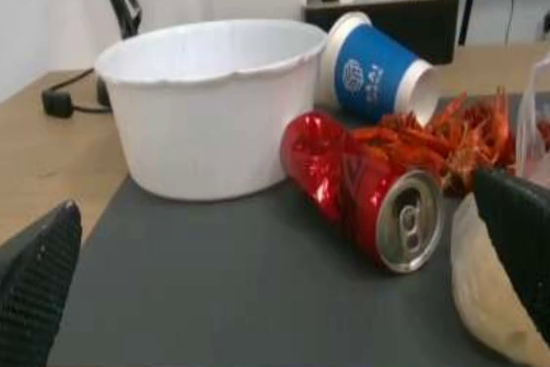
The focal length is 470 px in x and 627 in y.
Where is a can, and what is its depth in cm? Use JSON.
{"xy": [384, 205], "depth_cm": 29.5}
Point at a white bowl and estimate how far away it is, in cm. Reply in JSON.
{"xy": [206, 93], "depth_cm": 37.1}
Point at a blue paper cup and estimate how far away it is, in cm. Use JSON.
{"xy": [371, 77], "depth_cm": 50.8}
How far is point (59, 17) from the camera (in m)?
0.886
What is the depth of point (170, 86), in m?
0.372
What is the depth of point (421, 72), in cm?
48.2
